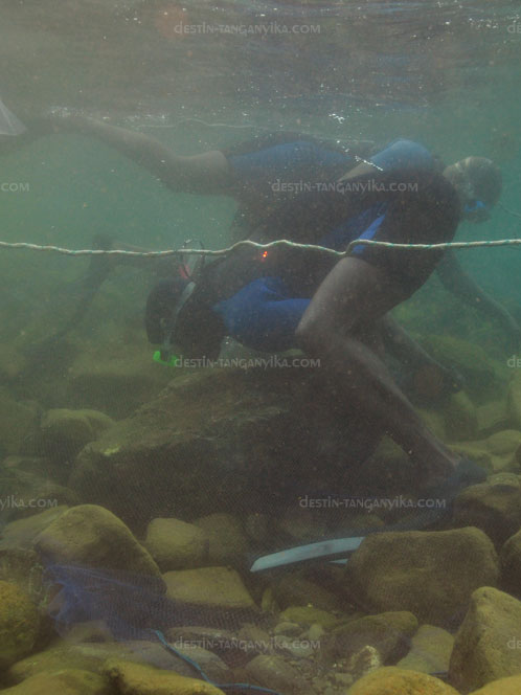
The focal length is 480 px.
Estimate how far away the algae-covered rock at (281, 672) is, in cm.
208.4
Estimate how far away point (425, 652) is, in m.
2.309
